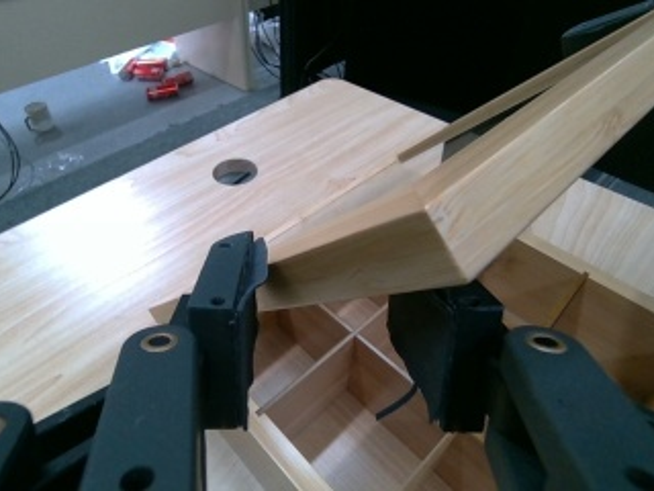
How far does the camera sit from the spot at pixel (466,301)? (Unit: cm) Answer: 7.8 centimetres.
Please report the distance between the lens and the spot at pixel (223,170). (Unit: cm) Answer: 48.4 centimetres.
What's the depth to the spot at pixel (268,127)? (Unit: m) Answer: 0.547 metres.
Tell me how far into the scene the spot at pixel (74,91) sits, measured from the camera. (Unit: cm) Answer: 198.5 centimetres.
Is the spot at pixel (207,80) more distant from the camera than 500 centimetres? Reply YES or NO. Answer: NO.
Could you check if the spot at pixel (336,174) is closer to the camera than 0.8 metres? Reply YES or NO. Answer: YES.
